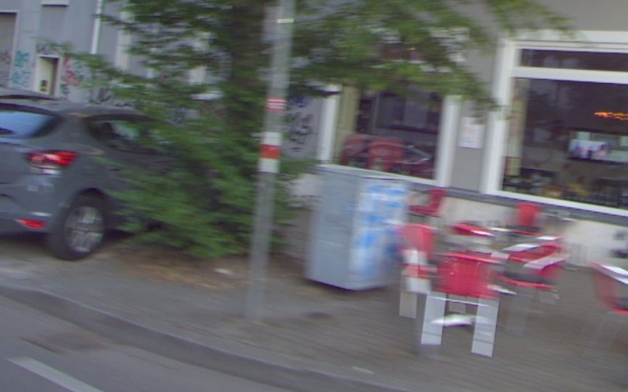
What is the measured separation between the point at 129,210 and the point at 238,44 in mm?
1872

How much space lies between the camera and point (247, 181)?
730cm

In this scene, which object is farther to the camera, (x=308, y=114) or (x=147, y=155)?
(x=308, y=114)

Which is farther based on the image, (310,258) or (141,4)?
(310,258)

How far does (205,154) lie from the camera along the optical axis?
715 centimetres

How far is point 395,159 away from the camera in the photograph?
12725 millimetres

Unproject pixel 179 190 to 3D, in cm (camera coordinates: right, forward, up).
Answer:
(-123, 736, 6)

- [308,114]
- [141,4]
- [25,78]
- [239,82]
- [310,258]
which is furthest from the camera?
[25,78]

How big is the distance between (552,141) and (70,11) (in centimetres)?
1204

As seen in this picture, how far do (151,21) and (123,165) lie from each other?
1.26 meters

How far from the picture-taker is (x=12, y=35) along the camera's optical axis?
21.0 m

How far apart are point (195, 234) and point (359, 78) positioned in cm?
207

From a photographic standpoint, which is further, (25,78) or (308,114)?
(25,78)

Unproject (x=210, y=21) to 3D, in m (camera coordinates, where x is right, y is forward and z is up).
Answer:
(-0.93, 7.02, 1.56)

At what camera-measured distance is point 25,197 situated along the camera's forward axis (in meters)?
7.43

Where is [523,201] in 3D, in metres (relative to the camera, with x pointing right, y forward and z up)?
(3.06, 10.44, -0.10)

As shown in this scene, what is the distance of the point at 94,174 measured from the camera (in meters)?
7.89

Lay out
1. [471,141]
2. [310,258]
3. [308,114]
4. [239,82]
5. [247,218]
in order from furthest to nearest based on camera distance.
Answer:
1. [308,114]
2. [471,141]
3. [310,258]
4. [239,82]
5. [247,218]

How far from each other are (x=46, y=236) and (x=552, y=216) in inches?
258

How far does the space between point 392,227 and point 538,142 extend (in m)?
10.5

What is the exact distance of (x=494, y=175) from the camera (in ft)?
36.2

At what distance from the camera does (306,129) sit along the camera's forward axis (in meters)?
13.7

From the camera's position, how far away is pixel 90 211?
25.8 feet
